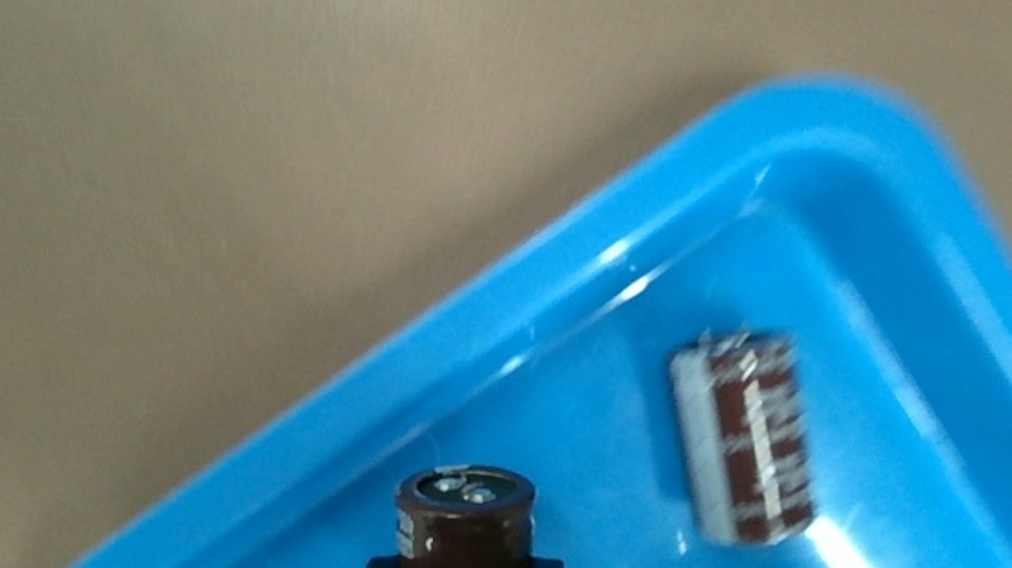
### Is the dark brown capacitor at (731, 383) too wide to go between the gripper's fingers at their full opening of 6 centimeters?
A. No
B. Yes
A

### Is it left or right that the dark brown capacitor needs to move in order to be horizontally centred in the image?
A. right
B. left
B

